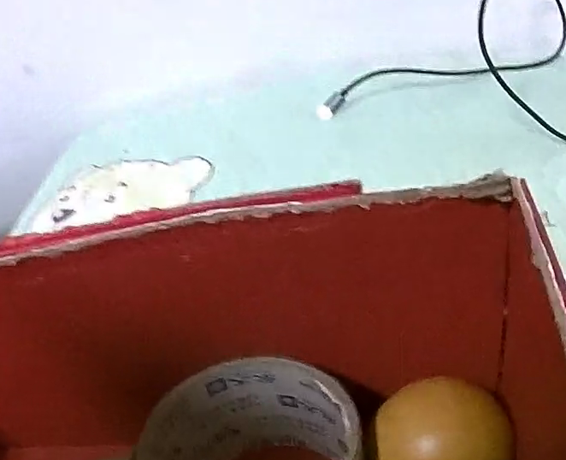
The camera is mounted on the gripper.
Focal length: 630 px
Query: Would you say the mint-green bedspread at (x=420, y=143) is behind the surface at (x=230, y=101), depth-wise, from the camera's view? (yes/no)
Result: No
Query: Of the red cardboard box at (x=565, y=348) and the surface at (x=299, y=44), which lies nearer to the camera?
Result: red cardboard box at (x=565, y=348)
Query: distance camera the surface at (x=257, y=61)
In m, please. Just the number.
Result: 0.583
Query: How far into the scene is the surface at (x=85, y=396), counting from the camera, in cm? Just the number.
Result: 27.3
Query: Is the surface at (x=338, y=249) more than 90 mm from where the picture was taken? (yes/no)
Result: Yes
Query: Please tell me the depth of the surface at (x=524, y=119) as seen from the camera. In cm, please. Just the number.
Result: 46.4
